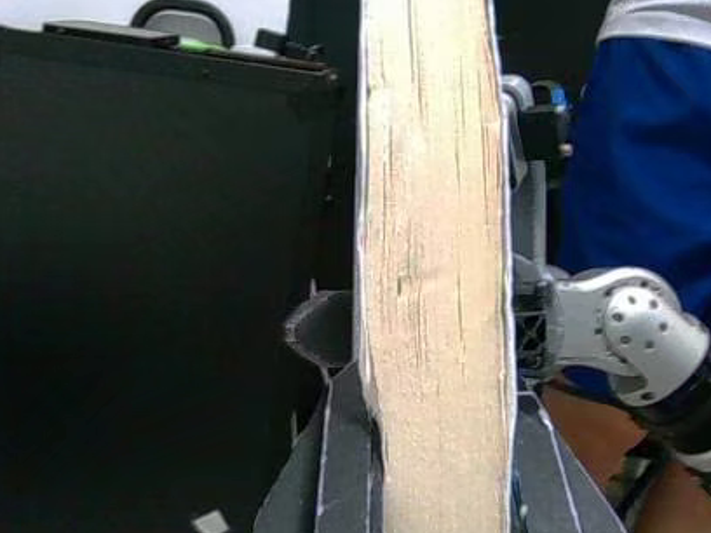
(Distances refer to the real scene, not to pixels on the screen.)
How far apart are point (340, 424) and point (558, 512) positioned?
26 millimetres

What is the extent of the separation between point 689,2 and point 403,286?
2.181ft

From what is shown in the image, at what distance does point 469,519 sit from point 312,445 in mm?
19

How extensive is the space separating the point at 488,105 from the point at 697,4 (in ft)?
2.11

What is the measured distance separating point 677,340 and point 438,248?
0.32 metres

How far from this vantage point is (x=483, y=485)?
7.6cm

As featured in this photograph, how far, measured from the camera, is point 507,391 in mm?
79

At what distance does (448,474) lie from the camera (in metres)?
0.08

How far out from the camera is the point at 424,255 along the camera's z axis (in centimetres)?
8.4

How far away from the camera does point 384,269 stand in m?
0.08

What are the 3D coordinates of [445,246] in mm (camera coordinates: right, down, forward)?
(11, -2, 84)

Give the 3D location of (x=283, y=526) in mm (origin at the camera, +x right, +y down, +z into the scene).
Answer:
(-7, 26, 71)

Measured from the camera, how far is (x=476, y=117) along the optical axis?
0.297 feet

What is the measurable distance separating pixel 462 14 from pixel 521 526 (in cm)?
6.4

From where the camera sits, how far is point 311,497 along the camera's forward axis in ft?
0.24

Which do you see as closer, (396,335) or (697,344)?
(396,335)

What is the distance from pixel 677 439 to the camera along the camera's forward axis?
1.249 ft

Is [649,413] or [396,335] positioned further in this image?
[649,413]

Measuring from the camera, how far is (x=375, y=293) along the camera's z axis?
0.274 ft

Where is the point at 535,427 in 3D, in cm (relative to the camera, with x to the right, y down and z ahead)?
(2.1, 1.9, 8.5)
